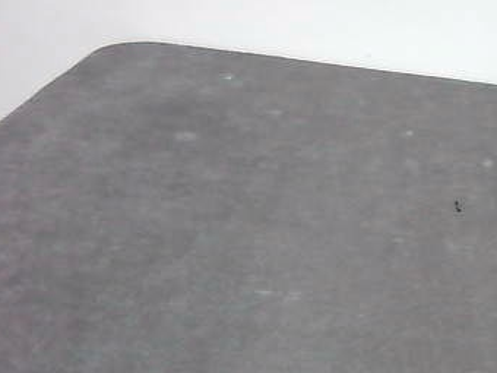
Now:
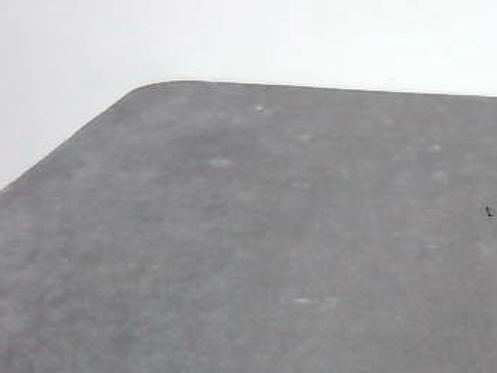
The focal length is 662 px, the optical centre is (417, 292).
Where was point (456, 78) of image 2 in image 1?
[434, 60]
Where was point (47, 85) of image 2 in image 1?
[7, 38]
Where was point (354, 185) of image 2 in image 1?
[324, 169]
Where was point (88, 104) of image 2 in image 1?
[50, 60]
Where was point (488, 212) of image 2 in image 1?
[458, 207]
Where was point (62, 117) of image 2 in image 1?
[21, 72]
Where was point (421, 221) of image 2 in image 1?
[390, 213]
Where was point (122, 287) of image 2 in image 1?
[78, 268]
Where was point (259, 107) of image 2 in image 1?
[230, 77]
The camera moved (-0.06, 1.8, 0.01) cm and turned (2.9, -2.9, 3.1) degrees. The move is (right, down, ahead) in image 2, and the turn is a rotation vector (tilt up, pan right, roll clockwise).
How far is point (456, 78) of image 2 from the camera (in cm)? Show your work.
Same point in image 1: (434, 60)
Lens distortion: small
Corrected for the turn = (434, 60) rotated by (-2.9, 2.9, -3.1) degrees = (456, 95)
Shift in y = 95 - 78 = 17 px
Pixels from centre = 95 - 292 = -197 px
Depth = (focal length · move down - pixels from centre · move ahead) / shift = (662 · 1.8 - (-197) · 0.01) / 17 = (1191.6 - (-1.97)) / 17 = 1193.57 / 17 = 70.2 cm
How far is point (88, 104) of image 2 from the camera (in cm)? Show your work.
Same point in image 1: (50, 60)
Lens distortion: small
Corrected for the turn = (50, 60) rotated by (-2.9, 2.9, -3.1) degrees = (87, 121)
Shift in y = 121 - 104 = 17 px
Pixels from centre = 121 - 292 = -171 px
Depth = (focal length · move down - pixels from centre · move ahead) / shift = (662 · 1.8 - (-171) · 0.01) / 17 = (1191.6 - (-1.71)) / 17 = 1193.31 / 17 = 70.2 cm
